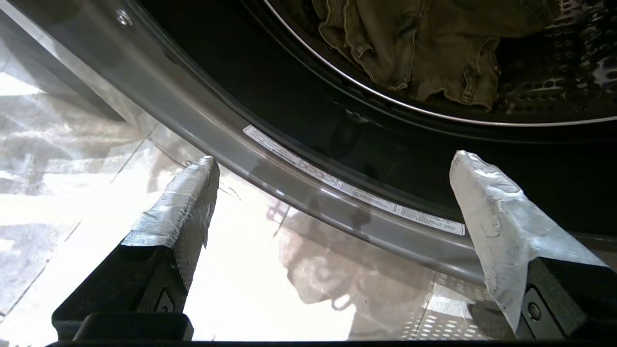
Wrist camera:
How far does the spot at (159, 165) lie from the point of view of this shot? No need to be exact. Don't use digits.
Sixty-two centimetres
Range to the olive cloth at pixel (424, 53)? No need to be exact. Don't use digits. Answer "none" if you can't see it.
Thirty-eight centimetres
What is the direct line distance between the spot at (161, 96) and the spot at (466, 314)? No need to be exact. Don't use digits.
Sixty-three centimetres
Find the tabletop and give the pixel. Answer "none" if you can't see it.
none
